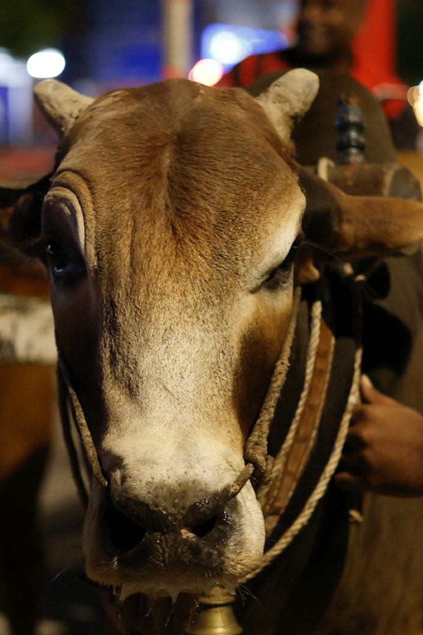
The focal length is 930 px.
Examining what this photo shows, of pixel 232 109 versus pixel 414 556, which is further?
pixel 414 556

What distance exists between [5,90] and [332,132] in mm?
32940

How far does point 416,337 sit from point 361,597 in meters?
0.57

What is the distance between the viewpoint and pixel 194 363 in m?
1.39

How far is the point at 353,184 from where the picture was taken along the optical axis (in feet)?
6.23

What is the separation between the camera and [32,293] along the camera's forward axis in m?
3.88

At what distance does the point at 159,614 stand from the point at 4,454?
215cm

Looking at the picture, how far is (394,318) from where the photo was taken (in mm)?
1993

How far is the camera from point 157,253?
143 centimetres

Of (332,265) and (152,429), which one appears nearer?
(152,429)

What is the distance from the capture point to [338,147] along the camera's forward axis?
2.05 metres

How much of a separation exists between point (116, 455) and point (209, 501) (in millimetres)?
148

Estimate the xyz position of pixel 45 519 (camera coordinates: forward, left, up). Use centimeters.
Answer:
(567, 102, -123)

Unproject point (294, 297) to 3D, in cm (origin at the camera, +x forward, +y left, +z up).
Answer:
(173, -15, 4)

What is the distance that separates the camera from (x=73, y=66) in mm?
35317

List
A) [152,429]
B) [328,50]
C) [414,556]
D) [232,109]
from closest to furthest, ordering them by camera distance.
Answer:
[152,429]
[232,109]
[414,556]
[328,50]

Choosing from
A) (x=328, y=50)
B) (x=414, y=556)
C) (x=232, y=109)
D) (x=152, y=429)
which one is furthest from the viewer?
(x=328, y=50)

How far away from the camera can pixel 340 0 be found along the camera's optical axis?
13.2 feet

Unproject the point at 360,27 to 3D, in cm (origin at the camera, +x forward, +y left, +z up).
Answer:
(455, -73, 143)

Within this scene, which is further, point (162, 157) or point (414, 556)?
point (414, 556)

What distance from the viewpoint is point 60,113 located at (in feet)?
5.95

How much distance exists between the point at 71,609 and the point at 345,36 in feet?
9.76

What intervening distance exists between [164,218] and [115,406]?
12.0 inches
